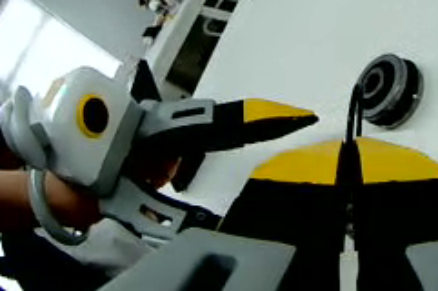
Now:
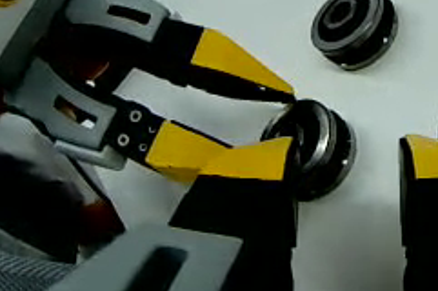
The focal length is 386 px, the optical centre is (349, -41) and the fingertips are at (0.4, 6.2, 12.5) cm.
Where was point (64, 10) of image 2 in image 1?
[139, 130]
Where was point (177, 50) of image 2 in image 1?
[231, 119]
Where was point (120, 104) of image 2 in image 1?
[189, 208]
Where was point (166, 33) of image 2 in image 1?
[220, 112]
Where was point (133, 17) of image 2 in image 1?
[192, 113]
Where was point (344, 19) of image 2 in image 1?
[376, 88]
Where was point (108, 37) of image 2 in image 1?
[176, 134]
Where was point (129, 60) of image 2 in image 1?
[196, 151]
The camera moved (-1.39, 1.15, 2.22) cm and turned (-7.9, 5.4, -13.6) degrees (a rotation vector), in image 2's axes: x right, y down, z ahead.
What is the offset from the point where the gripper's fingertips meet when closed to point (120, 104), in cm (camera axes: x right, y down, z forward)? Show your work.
Match in image 1: (189, 208)
Lens distortion: too large to triangulate
Depth ≈ 13.6 cm
Right of the camera ≈ -9.8 cm
Down from the camera ≈ 6.2 cm
Offset = (right, down, depth) − fingertips = (-9.8, 6.2, 13.6) − (0.4, 6.2, 12.5) = (-10.2, 0.0, 1.1) cm
Is that point where the fingertips would close? no
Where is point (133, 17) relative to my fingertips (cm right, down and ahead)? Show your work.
Match in image 1: (192, 113)
Lens distortion: too large to triangulate
Depth ≈ 16.6 cm
Right of the camera ≈ -10.5 cm
Down from the camera ≈ 2.8 cm
Offset = (right, down, depth) − fingertips = (-10.5, 2.8, 16.6) − (0.4, 6.2, 12.5) = (-10.9, -3.4, 4.1) cm
Is that point where the fingertips would close? no
